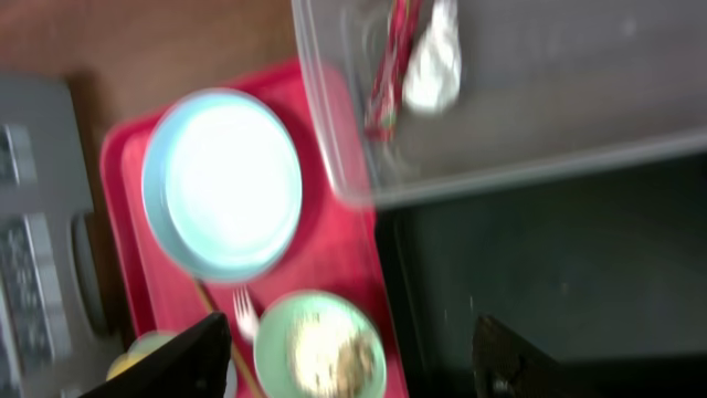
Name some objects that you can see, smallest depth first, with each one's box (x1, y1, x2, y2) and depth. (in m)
1. white plastic packet: [403, 0, 462, 115]; 0.278 m
2. clear plastic bin: [293, 0, 707, 205]; 0.281 m
3. red packet: [365, 0, 422, 140]; 0.304 m
4. green bowl: [254, 291, 387, 398]; 0.331 m
5. red tray: [101, 61, 407, 397]; 0.341 m
6. white fork: [233, 287, 260, 343]; 0.361 m
7. gray plastic crate: [0, 73, 123, 398]; 0.369 m
8. wooden chopstick: [194, 280, 264, 398]; 0.373 m

